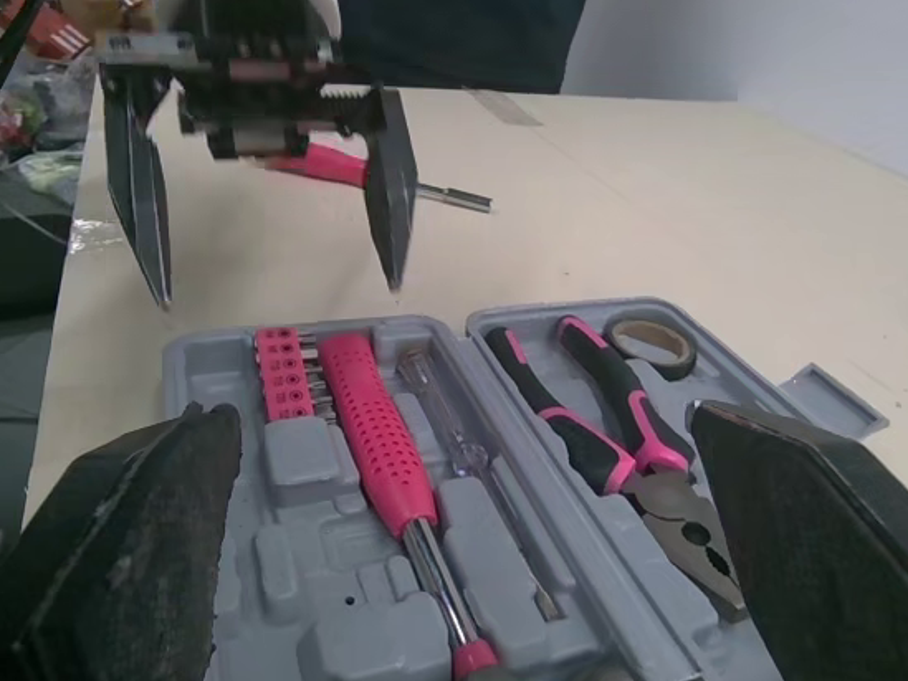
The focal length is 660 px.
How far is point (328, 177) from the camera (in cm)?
45.8
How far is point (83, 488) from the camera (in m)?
0.066
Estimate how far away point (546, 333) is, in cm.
31.3
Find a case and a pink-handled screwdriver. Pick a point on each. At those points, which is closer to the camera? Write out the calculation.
Case: pixel (326, 622), depth ~ 16.9 cm
Pink-handled screwdriver: pixel (396, 481), depth ~ 21.1 cm
Compare the depths: 16.9 < 21.1
Closer to the camera: case
